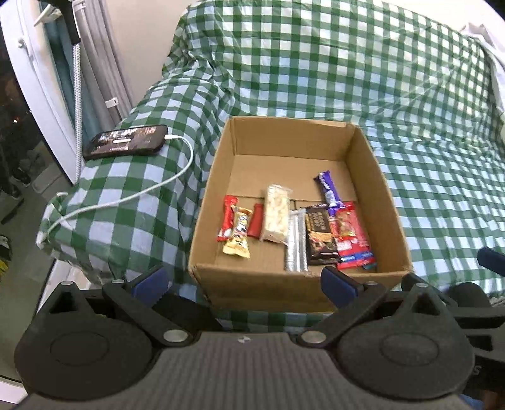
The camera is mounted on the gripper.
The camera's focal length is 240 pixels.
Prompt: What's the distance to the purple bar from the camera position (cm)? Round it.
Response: 41cm, roughly.

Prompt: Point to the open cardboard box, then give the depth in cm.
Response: x=290, y=127, 45cm

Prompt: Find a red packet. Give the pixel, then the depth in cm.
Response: x=350, y=236, 35cm

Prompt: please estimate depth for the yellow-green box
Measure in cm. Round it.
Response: The camera can't see the yellow-green box from here.

